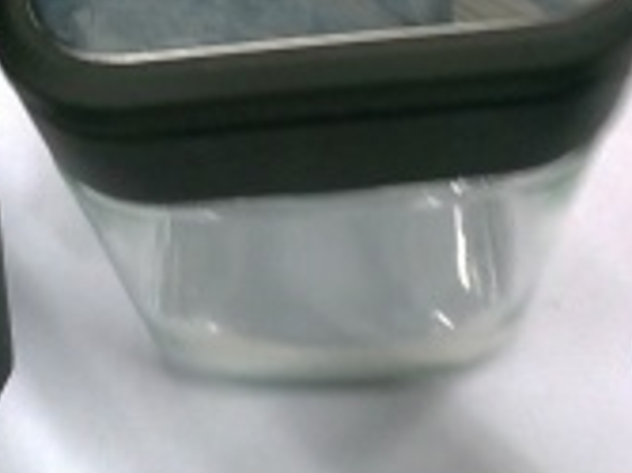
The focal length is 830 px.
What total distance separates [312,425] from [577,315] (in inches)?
2.14

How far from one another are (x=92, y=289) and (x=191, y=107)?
0.306 ft

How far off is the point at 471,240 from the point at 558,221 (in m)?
0.02

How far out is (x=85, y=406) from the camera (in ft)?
0.51

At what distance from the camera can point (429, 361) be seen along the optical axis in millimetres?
157

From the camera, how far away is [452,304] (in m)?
0.16

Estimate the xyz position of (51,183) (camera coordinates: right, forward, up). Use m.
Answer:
(-0.059, 0.180, 0.012)

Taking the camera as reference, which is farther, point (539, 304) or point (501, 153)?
point (539, 304)

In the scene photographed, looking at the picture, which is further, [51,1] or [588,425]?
[588,425]

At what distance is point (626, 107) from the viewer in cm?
18.3

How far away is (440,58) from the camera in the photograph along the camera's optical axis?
3.27 inches

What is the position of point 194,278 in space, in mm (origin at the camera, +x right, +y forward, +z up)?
(-25, 167, -8)

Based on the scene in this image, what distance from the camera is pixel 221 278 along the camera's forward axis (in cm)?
16.6

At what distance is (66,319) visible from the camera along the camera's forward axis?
16.4 centimetres

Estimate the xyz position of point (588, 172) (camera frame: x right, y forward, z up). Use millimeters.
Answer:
(56, 175, 14)

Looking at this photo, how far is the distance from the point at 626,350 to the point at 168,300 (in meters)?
0.09

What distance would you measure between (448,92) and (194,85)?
1.01 inches

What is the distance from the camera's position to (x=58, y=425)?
153mm

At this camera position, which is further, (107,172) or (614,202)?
(614,202)

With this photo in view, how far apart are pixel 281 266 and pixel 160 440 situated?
41 millimetres

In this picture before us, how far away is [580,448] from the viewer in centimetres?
14.8
